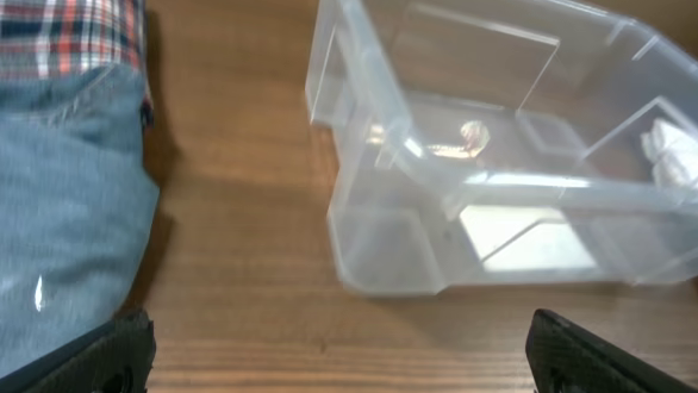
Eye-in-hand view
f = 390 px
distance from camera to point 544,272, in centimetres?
Approx. 30.2 cm.

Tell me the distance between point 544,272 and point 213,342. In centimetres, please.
Approx. 24.5 cm.

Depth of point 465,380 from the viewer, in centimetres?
Approx. 24.2 cm.

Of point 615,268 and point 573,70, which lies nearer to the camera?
Point 615,268.

